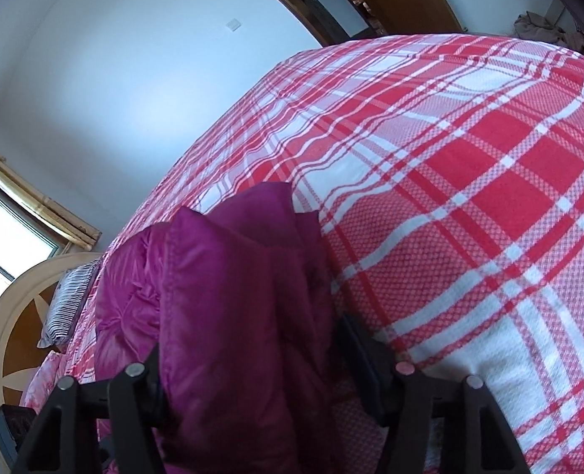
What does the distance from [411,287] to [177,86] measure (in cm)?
218.7

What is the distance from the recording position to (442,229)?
105 millimetres

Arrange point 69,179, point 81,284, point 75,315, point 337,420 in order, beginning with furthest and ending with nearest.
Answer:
point 69,179 > point 81,284 > point 75,315 > point 337,420

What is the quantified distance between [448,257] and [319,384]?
0.075 metres

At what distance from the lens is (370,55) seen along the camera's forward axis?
12.84 inches

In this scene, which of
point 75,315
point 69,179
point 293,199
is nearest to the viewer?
point 293,199

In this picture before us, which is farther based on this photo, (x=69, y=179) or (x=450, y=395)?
(x=69, y=179)

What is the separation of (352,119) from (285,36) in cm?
204.5

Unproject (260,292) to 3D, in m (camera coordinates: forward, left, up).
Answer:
(0.086, 0.011, -0.019)

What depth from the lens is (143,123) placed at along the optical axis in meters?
1.726

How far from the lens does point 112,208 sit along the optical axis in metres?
2.037

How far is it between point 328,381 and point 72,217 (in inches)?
84.13

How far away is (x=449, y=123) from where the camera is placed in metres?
0.137

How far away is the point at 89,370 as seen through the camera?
37.8cm

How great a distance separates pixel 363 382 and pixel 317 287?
57mm

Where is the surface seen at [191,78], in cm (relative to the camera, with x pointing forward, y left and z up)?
(164.2, 75.6, 127.5)

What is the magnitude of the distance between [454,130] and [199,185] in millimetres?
437

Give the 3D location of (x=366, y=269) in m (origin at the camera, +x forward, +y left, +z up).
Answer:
(0.123, -0.037, -0.015)

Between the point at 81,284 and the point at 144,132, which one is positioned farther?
the point at 144,132

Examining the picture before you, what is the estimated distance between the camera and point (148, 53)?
1.406 metres

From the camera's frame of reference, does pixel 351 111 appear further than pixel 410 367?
Yes

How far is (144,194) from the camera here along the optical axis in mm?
2063

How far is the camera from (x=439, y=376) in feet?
0.239
